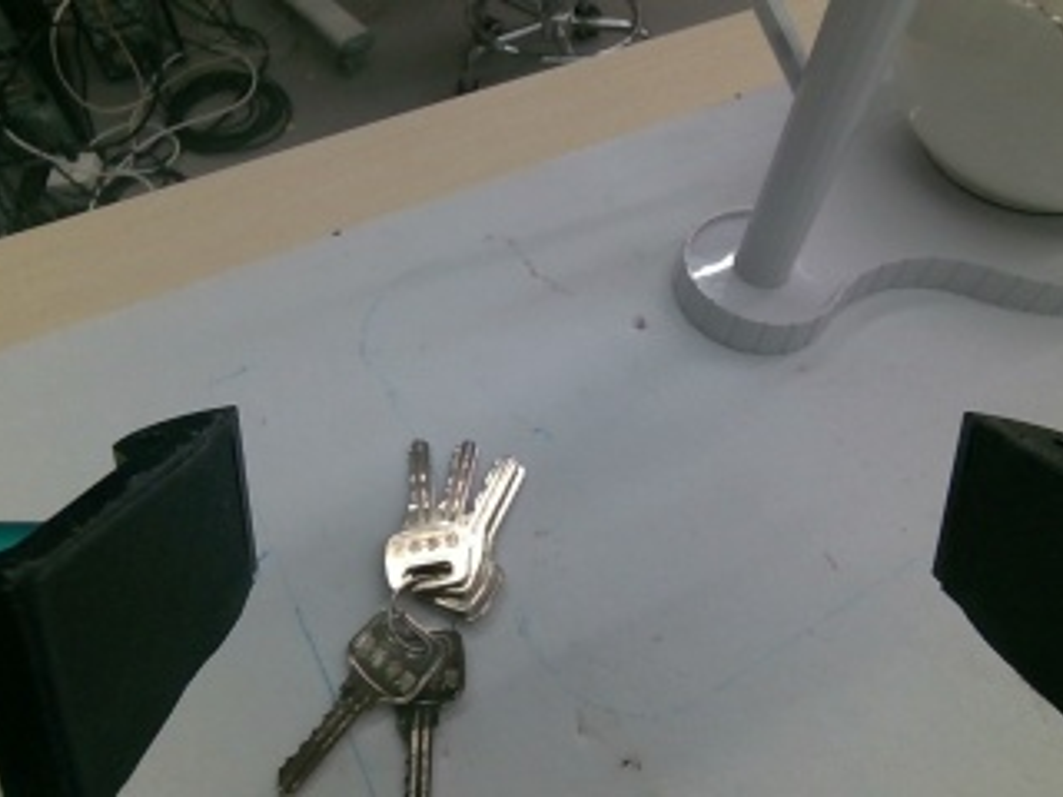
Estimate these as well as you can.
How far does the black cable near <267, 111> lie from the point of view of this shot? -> approximately 1.315 m
